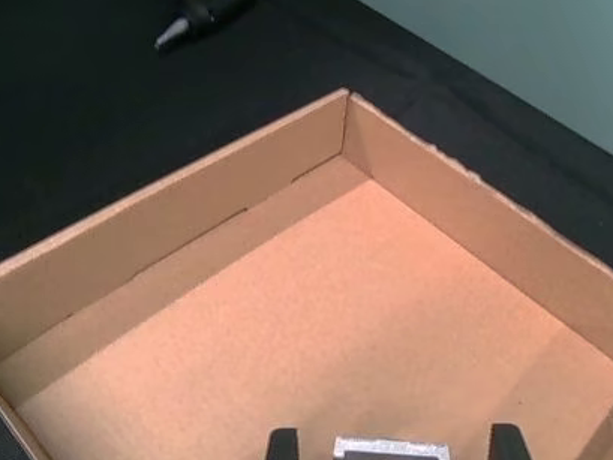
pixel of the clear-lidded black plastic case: no clear-lidded black plastic case visible
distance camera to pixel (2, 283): 21.2 cm
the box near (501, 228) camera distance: 26.4 cm
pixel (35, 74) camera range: 35.2 cm
